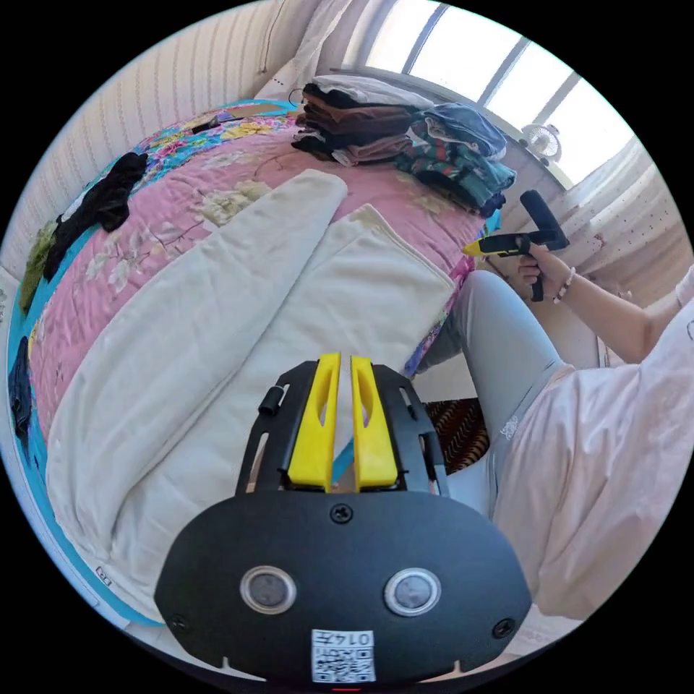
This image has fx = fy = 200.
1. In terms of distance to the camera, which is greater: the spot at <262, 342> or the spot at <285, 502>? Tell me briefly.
The spot at <262, 342> sits farther back.
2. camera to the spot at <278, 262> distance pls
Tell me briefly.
Roughly 0.279 m from the viewpoint.
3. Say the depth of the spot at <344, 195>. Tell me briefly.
Close to 0.360 m.
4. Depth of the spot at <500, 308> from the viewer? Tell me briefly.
Maybe 0.380 m.
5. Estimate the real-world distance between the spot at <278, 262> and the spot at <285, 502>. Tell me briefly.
Somewhere around 0.307 m.
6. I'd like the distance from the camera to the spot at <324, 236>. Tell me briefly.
Roughly 0.312 m from the viewpoint.
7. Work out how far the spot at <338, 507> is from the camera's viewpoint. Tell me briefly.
The spot at <338, 507> sits about 0.048 m away.
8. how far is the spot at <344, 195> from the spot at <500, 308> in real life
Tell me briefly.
My estimate is 0.426 m.
